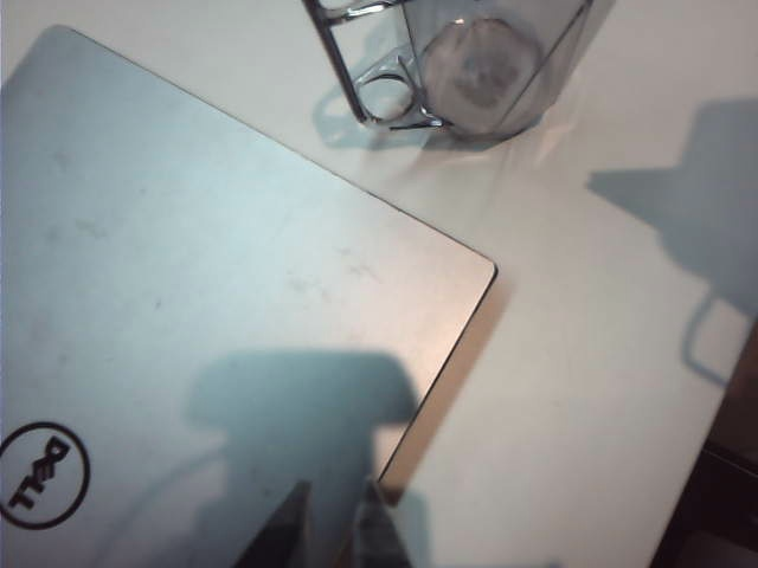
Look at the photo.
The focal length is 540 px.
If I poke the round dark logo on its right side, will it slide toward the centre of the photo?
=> No.
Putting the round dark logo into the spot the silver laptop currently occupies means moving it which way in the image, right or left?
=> Right.
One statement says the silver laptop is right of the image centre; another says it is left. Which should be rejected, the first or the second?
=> The first.
